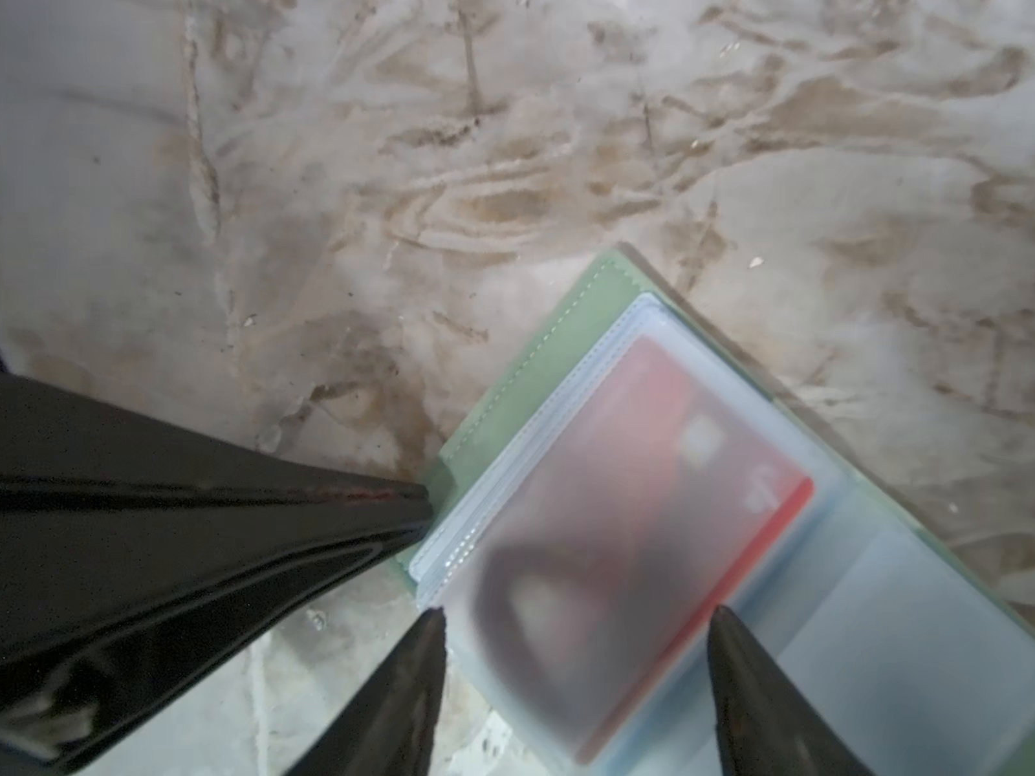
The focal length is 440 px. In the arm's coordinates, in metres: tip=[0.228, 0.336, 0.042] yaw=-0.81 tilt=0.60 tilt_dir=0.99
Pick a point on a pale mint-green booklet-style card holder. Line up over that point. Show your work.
Pale mint-green booklet-style card holder: pixel (636, 494)
Going straight down, the gripper lands at: (582, 603)
Gap right in the picture ≈ 0.014 m
Gap up in the picture ≈ 0.025 m
Picture right, in the arm's axes = (cos(yaw), sin(yaw)) = (cos(-0.81), sin(-0.81)) = (0.689, -0.724)
Picture up, in the arm's axes = (-sin(yaw), cos(yaw)) = (0.724, 0.689)
Move = gap right × picture right + gap up × picture up = 0.014 × (0.689, -0.724) + 0.025 × (0.724, 0.689) = (0.028, 0.007) m
Target = tip + move = (0.228, 0.336) + (0.028, 0.007) = (0.256, 0.343) m
Distance to move = √(0.028² + 0.007²) = 0.029 m
Lined up before moving (within 0.02 m)? 0.029 ≥ 0.02, so no
